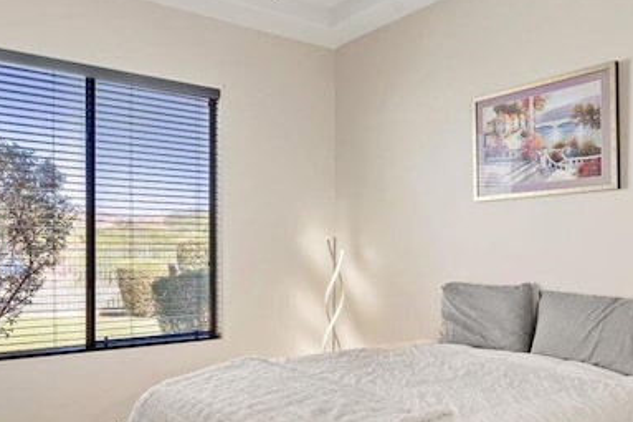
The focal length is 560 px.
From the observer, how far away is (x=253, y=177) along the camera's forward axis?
4226 mm

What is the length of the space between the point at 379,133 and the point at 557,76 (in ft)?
4.61

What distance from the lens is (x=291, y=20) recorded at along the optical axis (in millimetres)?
4207

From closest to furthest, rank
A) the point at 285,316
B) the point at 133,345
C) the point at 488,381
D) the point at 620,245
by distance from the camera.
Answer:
the point at 488,381 → the point at 620,245 → the point at 133,345 → the point at 285,316

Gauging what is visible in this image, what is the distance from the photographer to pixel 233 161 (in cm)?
412

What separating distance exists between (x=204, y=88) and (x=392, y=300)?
2.06 meters

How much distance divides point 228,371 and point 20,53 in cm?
226

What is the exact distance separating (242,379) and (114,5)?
2.62 metres

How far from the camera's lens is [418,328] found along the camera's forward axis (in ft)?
13.0

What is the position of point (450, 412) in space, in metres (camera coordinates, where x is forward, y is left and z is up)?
(1.77, -0.42, -0.64)

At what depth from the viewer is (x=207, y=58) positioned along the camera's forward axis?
404 centimetres

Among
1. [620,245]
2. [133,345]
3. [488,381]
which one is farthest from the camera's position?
[133,345]

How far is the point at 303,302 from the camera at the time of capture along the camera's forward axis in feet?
14.5

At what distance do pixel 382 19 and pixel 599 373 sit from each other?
281 centimetres

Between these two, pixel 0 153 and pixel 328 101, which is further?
pixel 328 101

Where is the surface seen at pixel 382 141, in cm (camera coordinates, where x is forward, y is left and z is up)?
(431, -49, 51)

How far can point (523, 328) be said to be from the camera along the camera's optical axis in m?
3.14

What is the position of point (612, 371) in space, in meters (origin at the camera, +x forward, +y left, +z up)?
(2.58, -1.32, -0.72)

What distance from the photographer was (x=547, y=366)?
105 inches

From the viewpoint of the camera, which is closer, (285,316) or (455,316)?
(455,316)

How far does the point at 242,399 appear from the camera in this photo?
204 cm

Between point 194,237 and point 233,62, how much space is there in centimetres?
133

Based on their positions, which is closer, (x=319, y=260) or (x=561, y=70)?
(x=561, y=70)
